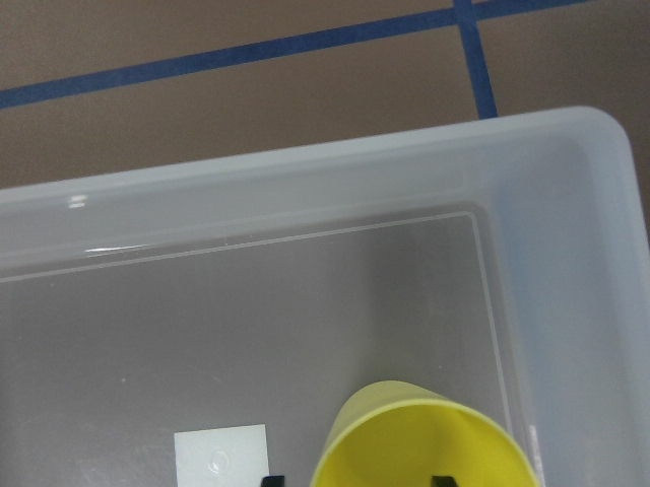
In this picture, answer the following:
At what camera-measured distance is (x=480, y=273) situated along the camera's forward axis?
0.239m

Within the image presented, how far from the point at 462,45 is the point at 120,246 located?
20.7 centimetres

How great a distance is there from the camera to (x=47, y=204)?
143 millimetres

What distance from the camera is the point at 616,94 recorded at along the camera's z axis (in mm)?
249

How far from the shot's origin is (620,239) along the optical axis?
5.73 inches

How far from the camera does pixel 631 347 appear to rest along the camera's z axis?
0.480 feet

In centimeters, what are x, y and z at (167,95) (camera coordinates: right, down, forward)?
(-8.4, -8.0, 25.0)

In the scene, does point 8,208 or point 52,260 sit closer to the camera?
point 8,208

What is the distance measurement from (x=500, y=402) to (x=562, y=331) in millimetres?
61

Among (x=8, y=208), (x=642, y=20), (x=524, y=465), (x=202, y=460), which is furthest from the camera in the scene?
(x=642, y=20)

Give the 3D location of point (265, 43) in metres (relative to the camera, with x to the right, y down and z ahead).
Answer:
(-0.032, -0.108, 0.252)

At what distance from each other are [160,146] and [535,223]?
0.610 feet

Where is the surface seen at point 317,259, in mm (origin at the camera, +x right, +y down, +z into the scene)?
(-4, 7, 240)

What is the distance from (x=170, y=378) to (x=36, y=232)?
0.092m

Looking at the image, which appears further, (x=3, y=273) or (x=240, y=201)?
(x=3, y=273)

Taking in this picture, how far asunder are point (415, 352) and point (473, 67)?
0.152 metres

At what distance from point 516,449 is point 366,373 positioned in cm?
8.1

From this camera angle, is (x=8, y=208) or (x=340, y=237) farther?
(x=340, y=237)

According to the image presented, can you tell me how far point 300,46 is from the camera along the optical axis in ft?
0.826

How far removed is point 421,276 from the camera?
0.784 feet

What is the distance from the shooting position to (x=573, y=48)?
25.1 centimetres

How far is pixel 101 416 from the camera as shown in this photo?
0.766 ft

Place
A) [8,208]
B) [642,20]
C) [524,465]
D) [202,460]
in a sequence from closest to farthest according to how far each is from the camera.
1. [8,208]
2. [524,465]
3. [202,460]
4. [642,20]
